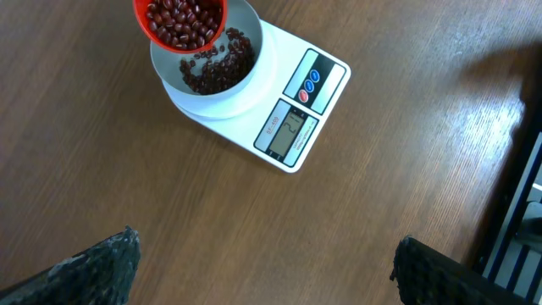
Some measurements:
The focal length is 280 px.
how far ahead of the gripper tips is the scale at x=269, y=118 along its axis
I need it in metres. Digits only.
0.247
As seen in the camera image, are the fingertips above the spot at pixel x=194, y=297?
yes
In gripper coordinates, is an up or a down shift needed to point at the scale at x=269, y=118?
down
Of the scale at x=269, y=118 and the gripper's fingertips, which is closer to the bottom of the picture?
the gripper's fingertips
